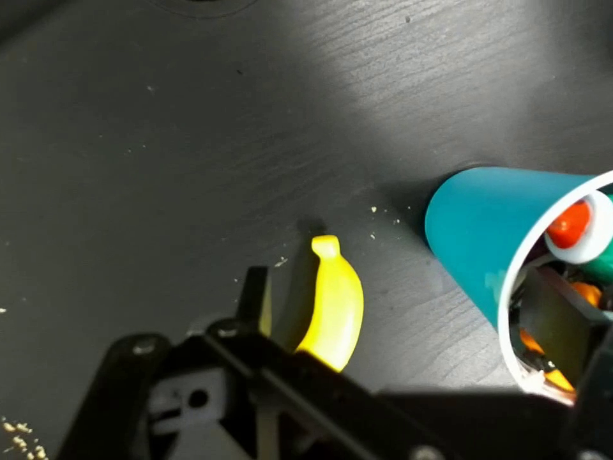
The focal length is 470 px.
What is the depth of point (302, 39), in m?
0.246
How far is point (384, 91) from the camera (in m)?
0.258
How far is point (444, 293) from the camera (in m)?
0.298
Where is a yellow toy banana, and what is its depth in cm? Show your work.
Pixel: (332, 336)
Edges: (314, 300), (362, 307)
Size in pixels = √((362 − 314)² + (307 − 300)²) = 49 px
Real size ≈ 2.8 cm
Depth = focal length × real size ÷ size in pixels = 470 × 2.8 ÷ 49 = 26.9 cm
